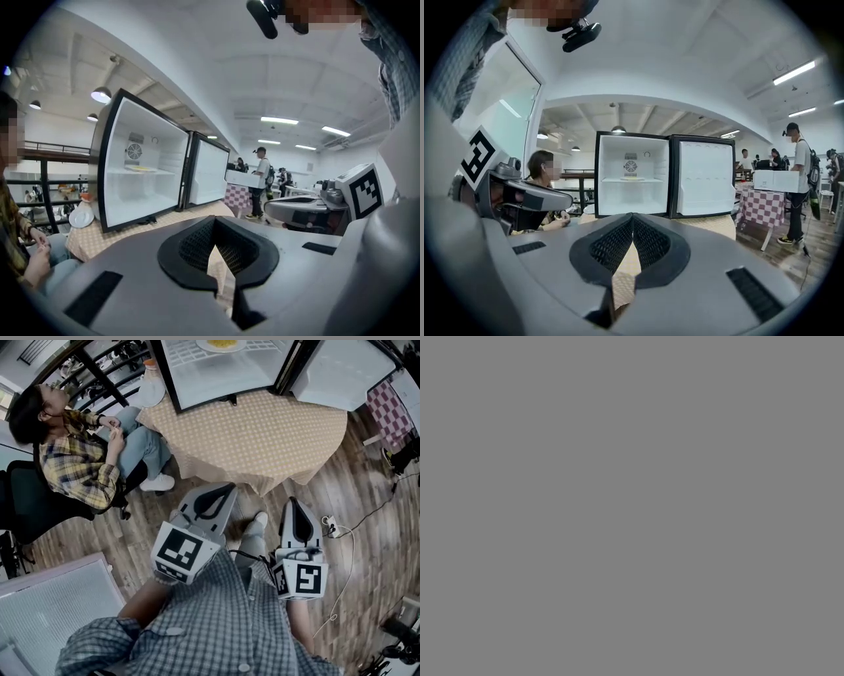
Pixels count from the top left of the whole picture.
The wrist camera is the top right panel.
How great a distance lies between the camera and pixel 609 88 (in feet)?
4.115

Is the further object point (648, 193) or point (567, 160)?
point (567, 160)

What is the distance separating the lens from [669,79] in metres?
1.382

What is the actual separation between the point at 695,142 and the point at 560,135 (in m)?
5.100

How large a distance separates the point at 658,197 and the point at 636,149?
14.70 inches

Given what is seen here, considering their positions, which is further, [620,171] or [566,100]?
[566,100]

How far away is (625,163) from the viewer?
710mm

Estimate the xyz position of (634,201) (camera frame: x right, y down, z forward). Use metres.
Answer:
(0.001, 0.259, 0.675)

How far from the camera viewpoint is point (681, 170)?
0.482 meters

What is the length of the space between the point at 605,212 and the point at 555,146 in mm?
4810

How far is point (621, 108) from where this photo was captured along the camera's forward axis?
134.53 inches

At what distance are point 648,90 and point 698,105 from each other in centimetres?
94.1

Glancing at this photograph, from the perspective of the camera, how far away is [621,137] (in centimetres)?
50.5

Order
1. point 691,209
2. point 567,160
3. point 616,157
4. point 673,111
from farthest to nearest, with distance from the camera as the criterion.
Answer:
point 567,160, point 673,111, point 616,157, point 691,209

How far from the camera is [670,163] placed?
1.725 feet

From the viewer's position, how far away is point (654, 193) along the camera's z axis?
69.6 cm

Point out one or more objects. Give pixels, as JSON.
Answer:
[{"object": "plate", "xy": [631, 177]}, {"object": "checkered table", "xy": [761, 207]}]

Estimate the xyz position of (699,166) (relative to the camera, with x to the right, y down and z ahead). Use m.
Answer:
(0.349, 0.010, 0.475)
